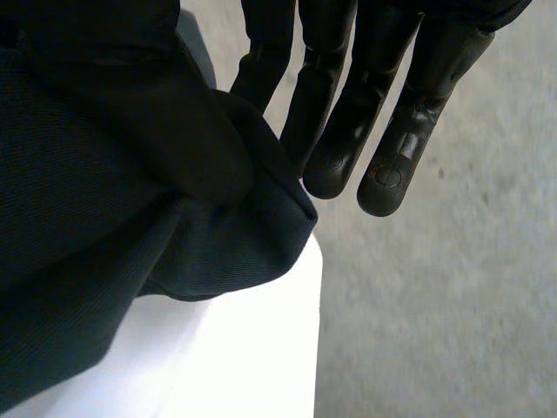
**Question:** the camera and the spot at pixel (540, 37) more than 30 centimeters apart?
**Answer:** Yes.

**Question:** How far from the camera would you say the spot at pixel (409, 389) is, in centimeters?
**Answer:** ~64.2 centimeters.

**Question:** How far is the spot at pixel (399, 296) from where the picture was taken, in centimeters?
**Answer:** ~57.5 centimeters.

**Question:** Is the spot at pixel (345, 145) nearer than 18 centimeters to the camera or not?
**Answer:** Yes.

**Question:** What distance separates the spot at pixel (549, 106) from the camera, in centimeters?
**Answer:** ~43.9 centimeters.

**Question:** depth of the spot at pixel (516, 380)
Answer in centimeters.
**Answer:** ~59.4 centimeters.

